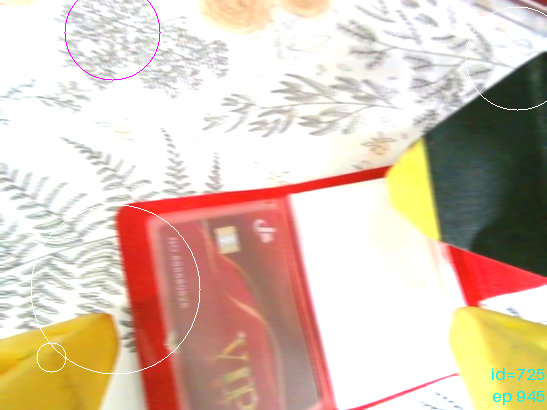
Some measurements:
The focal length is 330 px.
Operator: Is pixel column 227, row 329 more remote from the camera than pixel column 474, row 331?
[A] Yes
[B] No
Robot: [A] Yes
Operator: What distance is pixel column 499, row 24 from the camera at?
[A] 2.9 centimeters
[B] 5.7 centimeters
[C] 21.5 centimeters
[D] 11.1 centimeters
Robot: [C] 21.5 centimeters
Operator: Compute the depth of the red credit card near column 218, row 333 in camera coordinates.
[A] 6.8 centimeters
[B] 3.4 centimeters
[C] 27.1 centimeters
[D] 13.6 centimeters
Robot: [D] 13.6 centimeters
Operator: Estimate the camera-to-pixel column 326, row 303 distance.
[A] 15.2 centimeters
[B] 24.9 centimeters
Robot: [A] 15.2 centimeters
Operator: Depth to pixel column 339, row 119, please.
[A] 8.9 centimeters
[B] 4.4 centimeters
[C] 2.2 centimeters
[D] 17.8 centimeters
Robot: [D] 17.8 centimeters
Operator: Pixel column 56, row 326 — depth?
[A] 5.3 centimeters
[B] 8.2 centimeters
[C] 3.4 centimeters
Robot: [B] 8.2 centimeters
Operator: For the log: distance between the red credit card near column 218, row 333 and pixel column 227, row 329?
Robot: 0.4 centimeters
